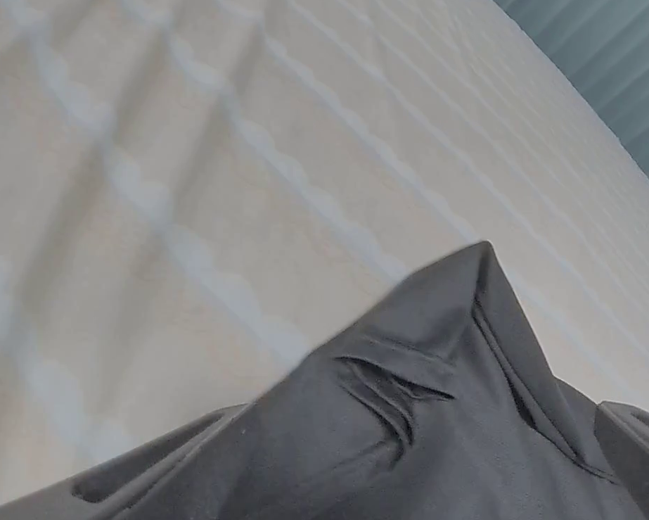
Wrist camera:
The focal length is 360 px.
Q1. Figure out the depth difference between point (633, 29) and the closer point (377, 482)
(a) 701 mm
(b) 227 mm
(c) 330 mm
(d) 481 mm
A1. (a)

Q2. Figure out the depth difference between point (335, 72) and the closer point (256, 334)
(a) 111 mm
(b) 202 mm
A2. (a)

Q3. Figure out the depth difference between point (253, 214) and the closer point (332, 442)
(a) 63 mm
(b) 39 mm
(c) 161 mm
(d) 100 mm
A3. (b)

